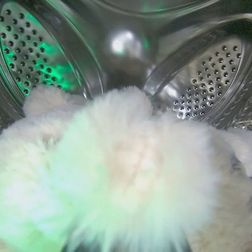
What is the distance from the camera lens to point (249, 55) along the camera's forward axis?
0.321m

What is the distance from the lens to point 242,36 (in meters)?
0.314

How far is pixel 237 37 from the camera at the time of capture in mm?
319

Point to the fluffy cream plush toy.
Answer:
(117,168)

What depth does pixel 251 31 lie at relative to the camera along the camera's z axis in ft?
0.991

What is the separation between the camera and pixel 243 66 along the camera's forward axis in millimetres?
334
